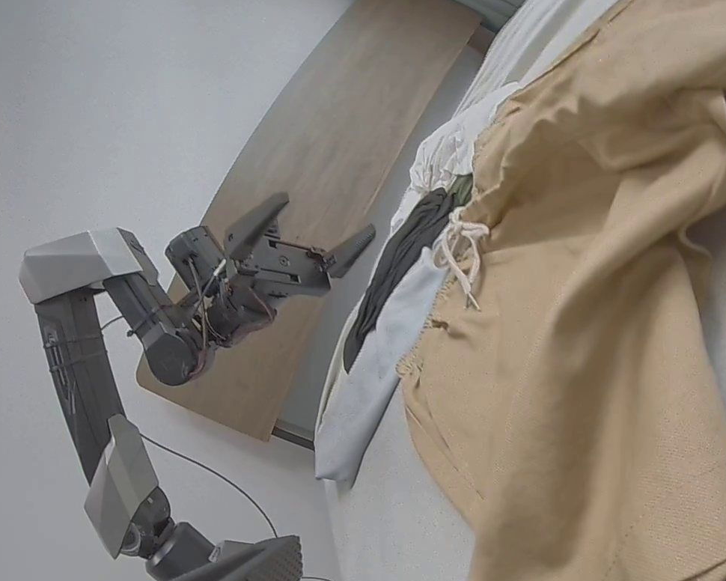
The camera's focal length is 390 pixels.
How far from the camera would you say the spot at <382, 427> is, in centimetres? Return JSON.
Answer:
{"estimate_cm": 41.6}
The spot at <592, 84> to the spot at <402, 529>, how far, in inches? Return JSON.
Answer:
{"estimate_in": 11.9}
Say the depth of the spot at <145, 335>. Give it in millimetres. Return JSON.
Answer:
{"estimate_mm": 411}
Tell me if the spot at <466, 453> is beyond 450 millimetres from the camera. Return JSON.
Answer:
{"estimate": false}
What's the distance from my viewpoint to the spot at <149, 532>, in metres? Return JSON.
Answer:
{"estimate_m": 0.402}
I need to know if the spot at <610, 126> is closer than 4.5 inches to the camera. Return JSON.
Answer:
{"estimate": false}
